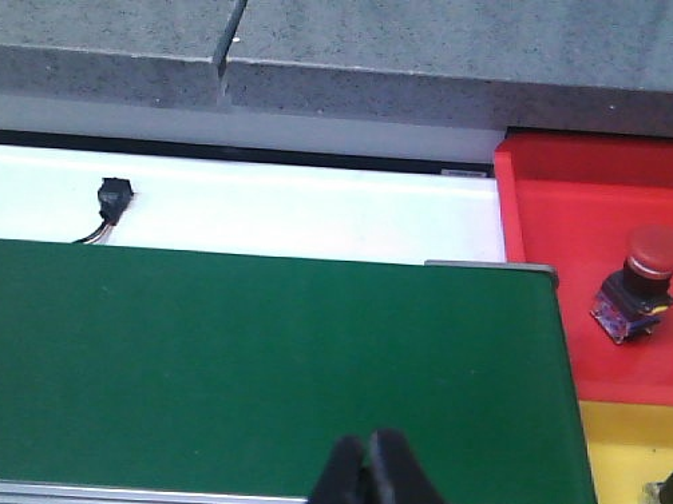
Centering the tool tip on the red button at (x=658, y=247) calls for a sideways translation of 0.17m to the right.
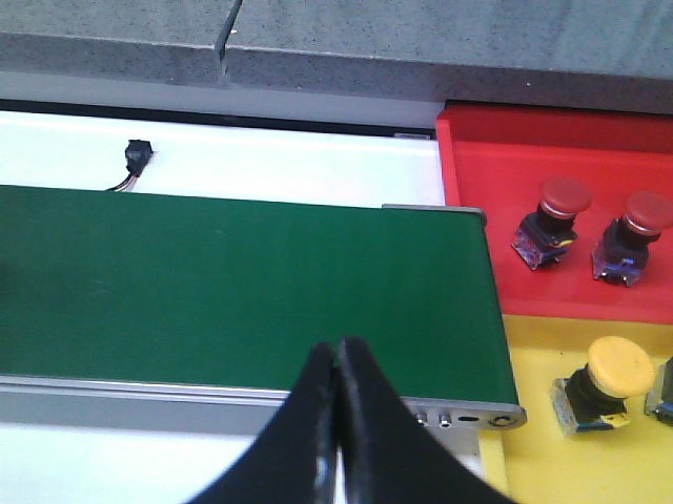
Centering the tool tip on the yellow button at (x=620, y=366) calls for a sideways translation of 0.16m to the right.
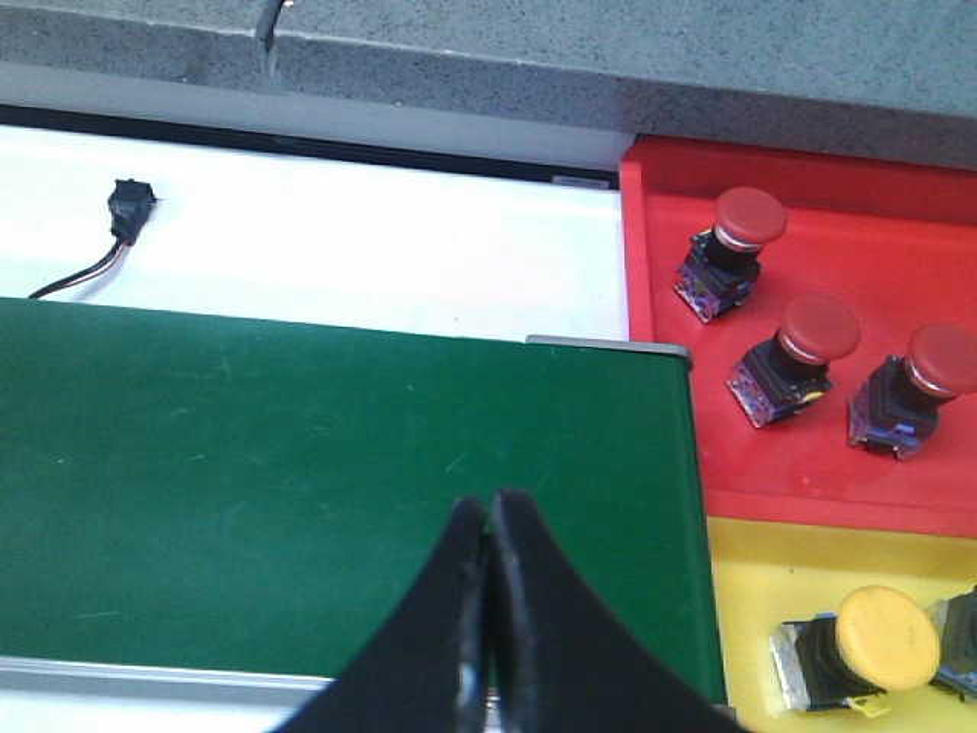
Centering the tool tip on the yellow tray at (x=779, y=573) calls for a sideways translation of 0.14m to the right.
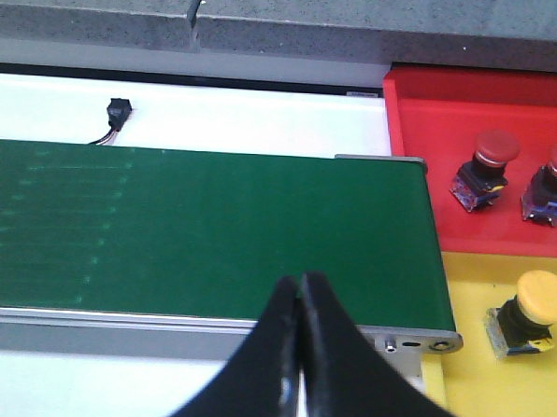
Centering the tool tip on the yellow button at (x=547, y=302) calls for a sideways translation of 0.16m to the right.
